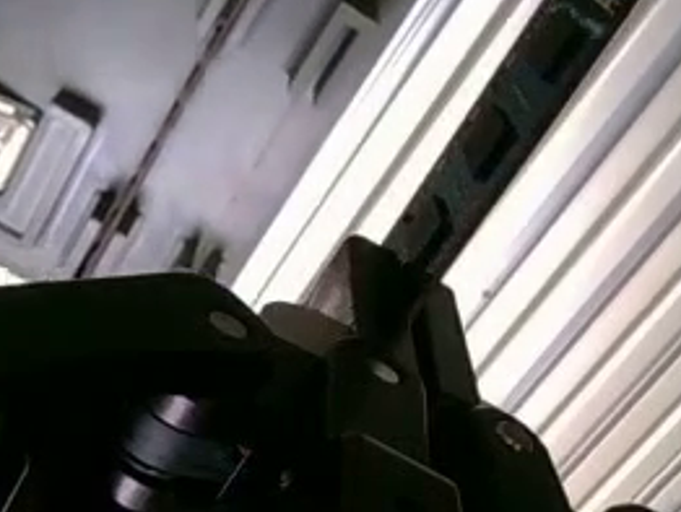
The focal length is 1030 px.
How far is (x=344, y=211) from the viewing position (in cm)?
39.3

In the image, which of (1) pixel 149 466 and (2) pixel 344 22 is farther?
(2) pixel 344 22

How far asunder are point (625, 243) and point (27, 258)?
22.9cm

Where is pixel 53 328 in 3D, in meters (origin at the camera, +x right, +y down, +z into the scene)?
(-0.027, 0.007, 0.096)

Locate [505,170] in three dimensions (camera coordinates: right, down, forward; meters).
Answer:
(0.023, -0.012, 0.145)

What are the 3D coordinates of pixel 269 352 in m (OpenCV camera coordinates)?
(-0.008, 0.010, 0.110)

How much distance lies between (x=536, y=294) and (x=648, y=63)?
9.6 cm

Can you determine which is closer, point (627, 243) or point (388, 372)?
point (388, 372)

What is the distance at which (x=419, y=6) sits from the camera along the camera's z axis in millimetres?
363

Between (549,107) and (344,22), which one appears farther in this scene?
(344,22)

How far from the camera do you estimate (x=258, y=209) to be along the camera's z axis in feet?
1.27

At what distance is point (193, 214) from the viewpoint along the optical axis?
387 mm

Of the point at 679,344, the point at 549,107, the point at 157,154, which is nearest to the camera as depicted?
the point at 549,107

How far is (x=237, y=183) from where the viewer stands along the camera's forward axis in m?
0.38

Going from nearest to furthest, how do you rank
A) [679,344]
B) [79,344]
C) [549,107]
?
[79,344] < [549,107] < [679,344]

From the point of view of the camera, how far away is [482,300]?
408 mm

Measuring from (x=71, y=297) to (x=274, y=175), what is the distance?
11.09 inches

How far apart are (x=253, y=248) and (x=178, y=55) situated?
76 millimetres

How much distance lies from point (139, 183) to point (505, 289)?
0.481 feet

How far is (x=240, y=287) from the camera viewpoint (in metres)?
0.41

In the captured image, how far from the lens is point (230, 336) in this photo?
108mm

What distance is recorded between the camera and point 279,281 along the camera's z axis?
0.41 metres
